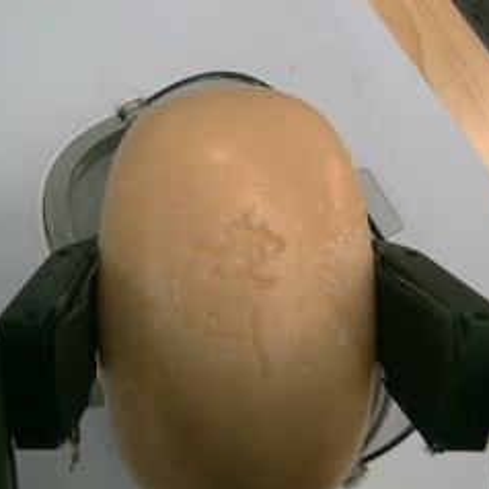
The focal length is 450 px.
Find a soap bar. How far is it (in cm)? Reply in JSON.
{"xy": [235, 257], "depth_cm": 7.2}
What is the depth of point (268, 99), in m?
0.081
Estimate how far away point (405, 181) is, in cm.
19.7
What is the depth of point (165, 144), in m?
0.078
